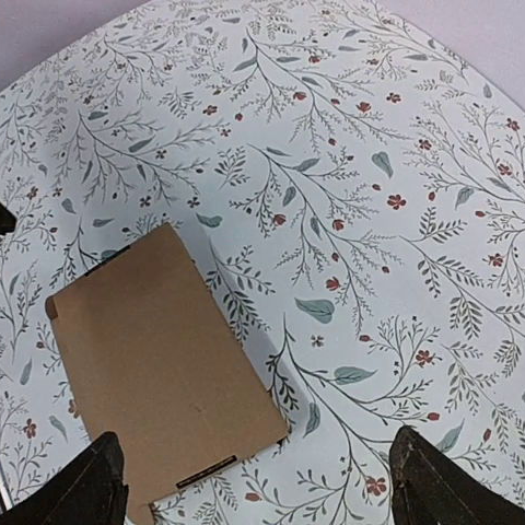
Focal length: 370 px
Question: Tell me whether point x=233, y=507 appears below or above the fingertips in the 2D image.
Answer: Below

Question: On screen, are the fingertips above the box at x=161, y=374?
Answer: No

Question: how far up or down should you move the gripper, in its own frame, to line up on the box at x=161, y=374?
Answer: Down: 10.1cm

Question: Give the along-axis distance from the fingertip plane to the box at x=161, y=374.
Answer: 14.2cm

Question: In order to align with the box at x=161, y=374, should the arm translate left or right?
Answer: Left

